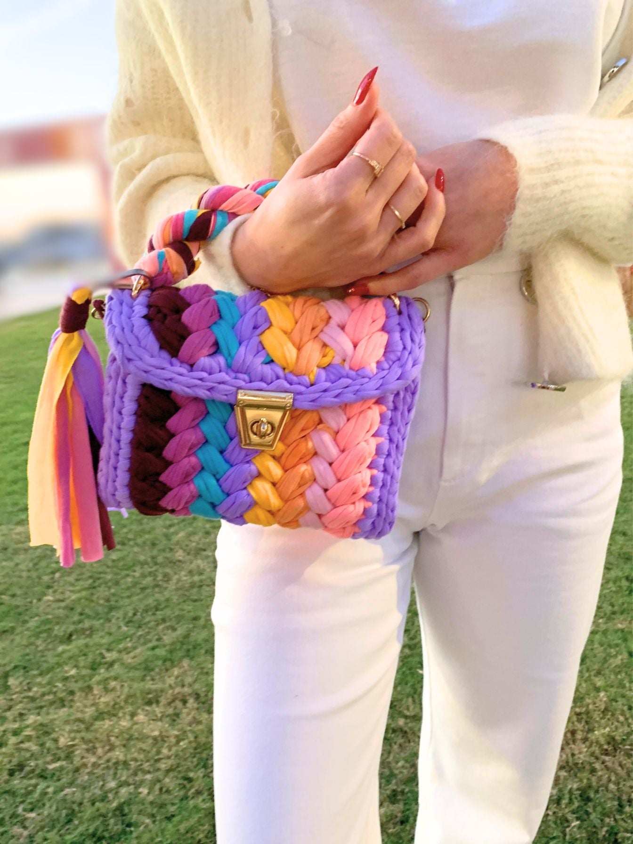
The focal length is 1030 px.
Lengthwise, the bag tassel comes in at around 19.3 cm.
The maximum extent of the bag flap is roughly 20.8 cm.
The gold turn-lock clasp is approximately 3.8 cm in width.
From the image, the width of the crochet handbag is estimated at 21.9 cm.
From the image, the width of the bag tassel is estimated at 4.8 cm.
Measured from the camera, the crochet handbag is 68.1 cm away.
